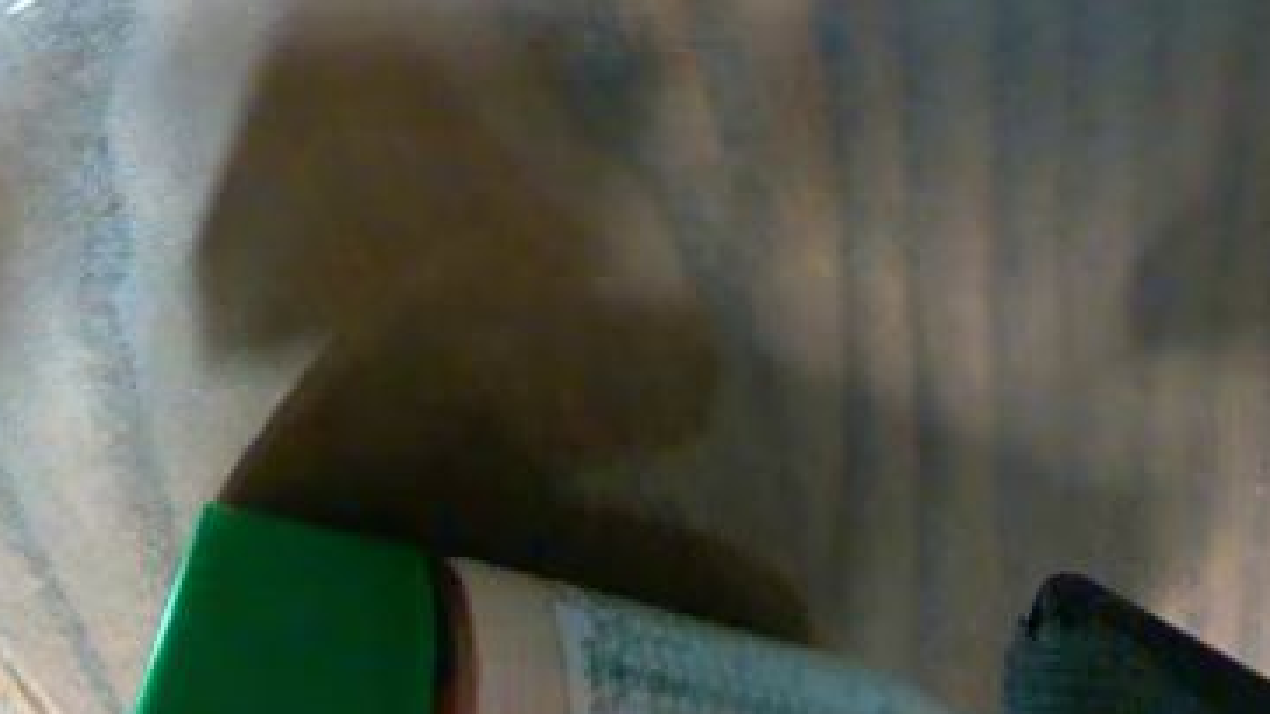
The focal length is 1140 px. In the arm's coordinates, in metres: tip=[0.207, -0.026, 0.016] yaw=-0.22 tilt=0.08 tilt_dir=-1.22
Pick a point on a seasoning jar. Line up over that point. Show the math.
Seasoning jar: at (414, 708)
Going straight down, the gripper lands at: (470, 638)
Gap right in the image ~ -0.005 m
Gap up in the image ~ -0.006 m
Image right, in the arm's axes = (cos(yaw), sin(yaw)) = (cos(-0.22), sin(-0.22)) = (0.976, -0.218)
Image up, in the arm's axes = (-sin(yaw), cos(yaw)) = (0.218, 0.976)
Move = gap right * image right + gap up * image up = -0.005 * (0.976, -0.218) + (-0.006) * (0.218, 0.976) = (-0.006, -0.005) m
Goal = tip + move = (0.207, -0.026) + (-0.006, -0.005) = (0.201, -0.031) m
Distance to move = sqrt((-0.006)**2 + (-0.005)**2) = 0.008 m
Lined up before moving (within 0.02 m)? 0.008 < 0.02, so yes
